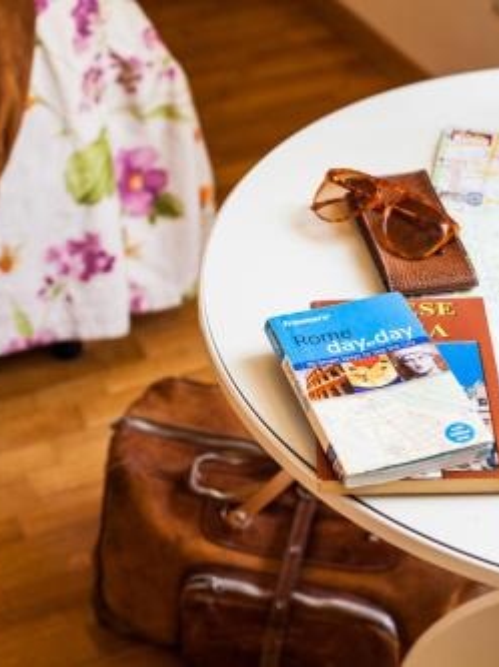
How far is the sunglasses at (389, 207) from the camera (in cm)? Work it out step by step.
Edges: (325, 175), (454, 241)
Physical size ≈ 13.0 cm
Size in the image = √((454 - 325)² + (241 - 175)²) = 145 px
Focal length ≈ 1320 px
Depth = focal length × physical size / size in the image = 1320 × 13.0 / 145 = 118.3 cm
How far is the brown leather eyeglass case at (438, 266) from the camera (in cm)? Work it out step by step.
Edges: (385, 176), (437, 294)
Physical size ≈ 11.0 cm
Size in the image = √((437 - 385)² + (294 - 176)²) = 129 px
Depth = focal length × physical size / size in the image = 1320 × 11.0 / 129 = 112.6 cm
